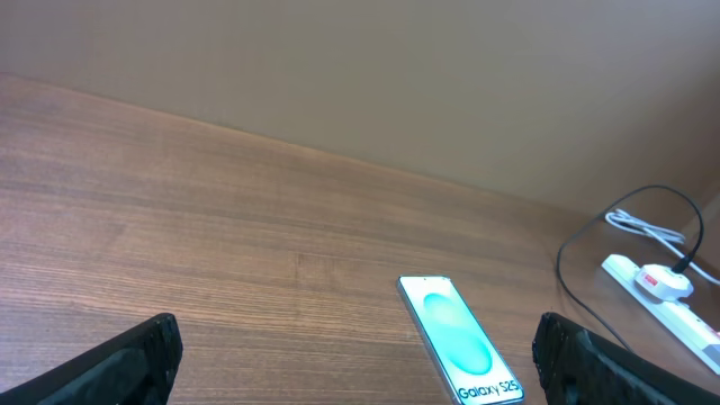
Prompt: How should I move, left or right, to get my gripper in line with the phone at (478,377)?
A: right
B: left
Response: A: right

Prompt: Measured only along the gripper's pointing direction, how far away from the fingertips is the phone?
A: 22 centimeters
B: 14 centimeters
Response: B: 14 centimeters

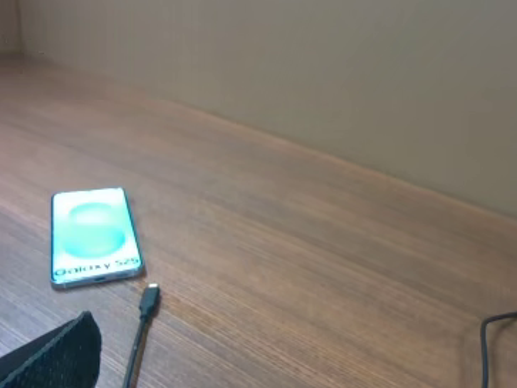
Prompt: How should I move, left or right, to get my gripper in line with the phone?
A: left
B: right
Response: A: left

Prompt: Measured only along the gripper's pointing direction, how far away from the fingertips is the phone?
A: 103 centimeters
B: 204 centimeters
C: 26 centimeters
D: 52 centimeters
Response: C: 26 centimeters

